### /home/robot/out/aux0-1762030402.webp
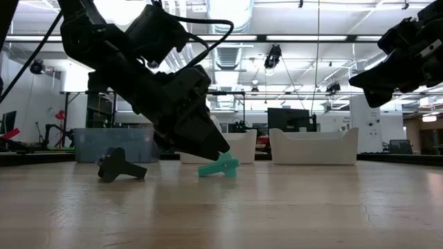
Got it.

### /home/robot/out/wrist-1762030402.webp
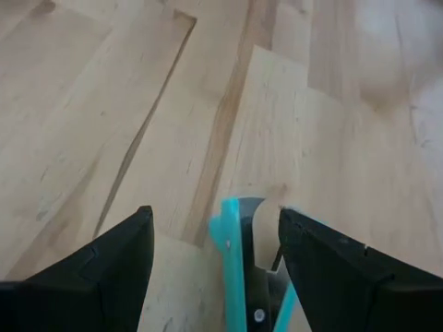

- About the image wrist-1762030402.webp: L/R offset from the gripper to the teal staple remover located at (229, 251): right by 0.008 m
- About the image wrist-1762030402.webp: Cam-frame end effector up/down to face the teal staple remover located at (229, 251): down
